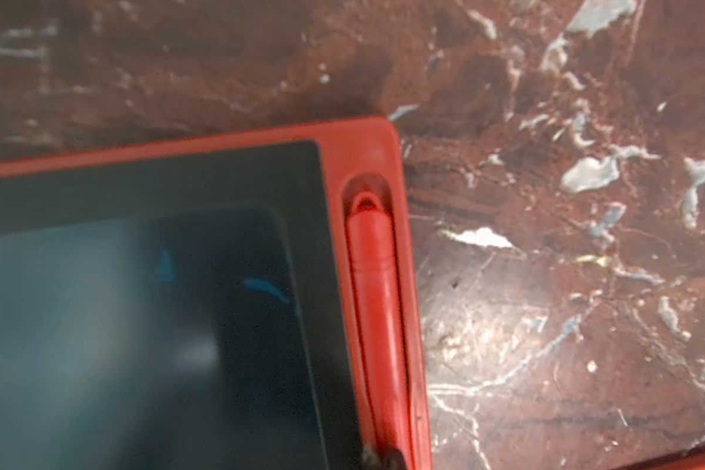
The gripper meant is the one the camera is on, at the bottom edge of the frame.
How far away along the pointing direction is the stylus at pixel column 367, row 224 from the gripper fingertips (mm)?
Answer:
9 millimeters
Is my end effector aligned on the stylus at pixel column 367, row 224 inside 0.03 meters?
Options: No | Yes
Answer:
No
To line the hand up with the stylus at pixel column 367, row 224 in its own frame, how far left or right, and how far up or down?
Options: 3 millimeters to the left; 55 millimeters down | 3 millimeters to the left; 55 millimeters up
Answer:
3 millimeters to the left; 55 millimeters up
